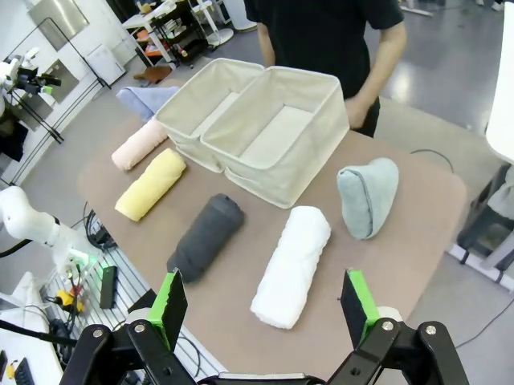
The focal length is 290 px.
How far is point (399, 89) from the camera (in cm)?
184.6
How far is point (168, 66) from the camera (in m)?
3.135
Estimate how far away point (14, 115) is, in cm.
290.8
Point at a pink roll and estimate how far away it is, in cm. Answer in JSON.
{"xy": [150, 135], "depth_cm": 87.4}
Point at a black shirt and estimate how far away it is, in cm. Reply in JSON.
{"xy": [316, 35], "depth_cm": 67.4}
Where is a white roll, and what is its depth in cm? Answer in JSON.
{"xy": [279, 301], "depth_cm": 46.2}
